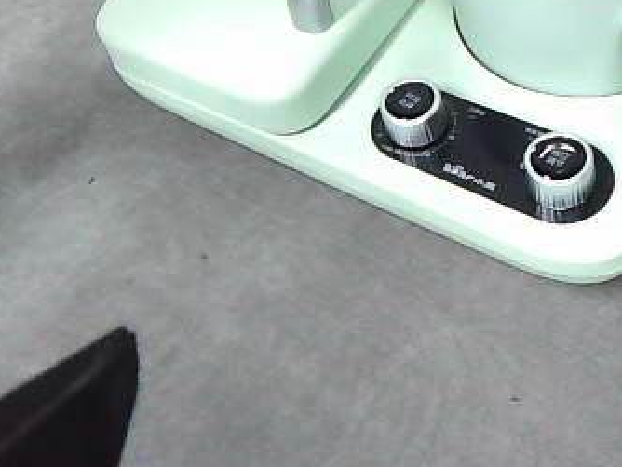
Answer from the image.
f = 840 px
### Which is nearest the camera out of the spot at (542, 105) and the spot at (38, 304)?
the spot at (542, 105)

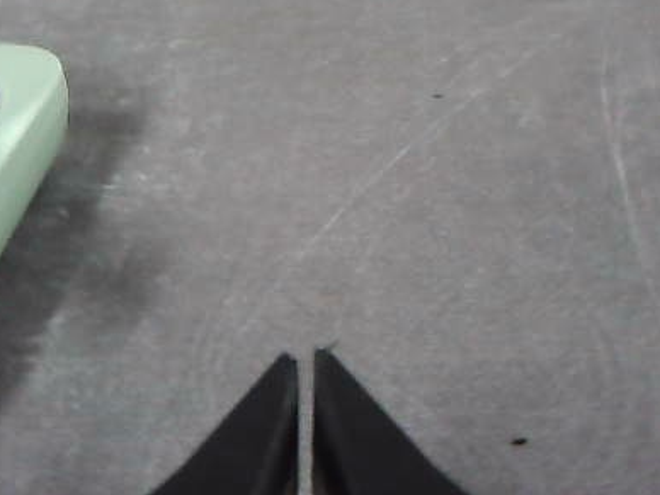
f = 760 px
### Which is nearest the camera out of the spot at (45, 489) and the spot at (210, 468)?
the spot at (210, 468)

